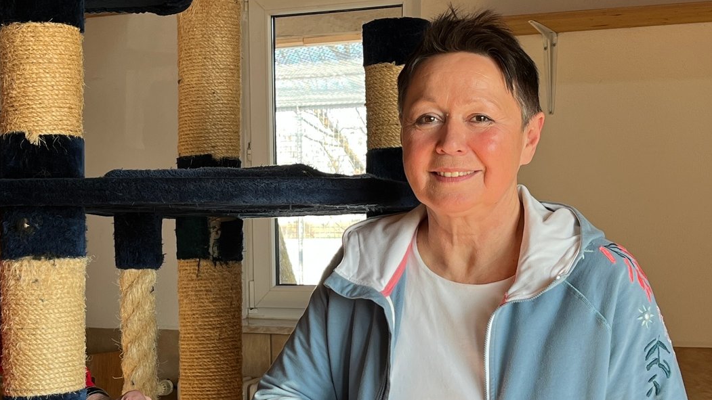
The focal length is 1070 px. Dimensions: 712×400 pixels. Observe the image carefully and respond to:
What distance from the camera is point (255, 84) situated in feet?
11.5

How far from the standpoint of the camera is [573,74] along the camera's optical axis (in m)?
3.10

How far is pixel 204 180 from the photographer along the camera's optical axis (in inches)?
48.3

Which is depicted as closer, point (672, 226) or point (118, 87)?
point (672, 226)

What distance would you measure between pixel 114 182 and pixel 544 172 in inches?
80.4

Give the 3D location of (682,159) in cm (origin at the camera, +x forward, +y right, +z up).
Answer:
(301, 87, 11)

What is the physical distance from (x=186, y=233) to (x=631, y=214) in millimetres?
1634

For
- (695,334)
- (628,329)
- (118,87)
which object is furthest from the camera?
(118,87)

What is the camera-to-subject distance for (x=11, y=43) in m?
1.36

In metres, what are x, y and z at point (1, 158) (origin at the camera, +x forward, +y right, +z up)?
(1.40, -0.48, 0.06)

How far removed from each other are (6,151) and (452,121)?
1.91 feet

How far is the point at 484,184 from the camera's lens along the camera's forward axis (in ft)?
4.20

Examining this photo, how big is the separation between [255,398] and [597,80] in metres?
1.98

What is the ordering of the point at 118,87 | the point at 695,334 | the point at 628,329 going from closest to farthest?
the point at 628,329
the point at 695,334
the point at 118,87

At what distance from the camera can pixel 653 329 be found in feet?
4.05

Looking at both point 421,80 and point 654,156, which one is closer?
point 421,80

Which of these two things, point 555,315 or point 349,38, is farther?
point 349,38

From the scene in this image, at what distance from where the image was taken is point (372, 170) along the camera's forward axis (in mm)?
1892

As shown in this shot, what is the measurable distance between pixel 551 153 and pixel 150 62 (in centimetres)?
135

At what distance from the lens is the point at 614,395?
1210mm

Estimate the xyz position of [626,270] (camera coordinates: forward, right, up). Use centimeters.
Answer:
(125, 31, -8)

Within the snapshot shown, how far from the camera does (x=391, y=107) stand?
1845mm

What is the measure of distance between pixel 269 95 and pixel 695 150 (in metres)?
1.30
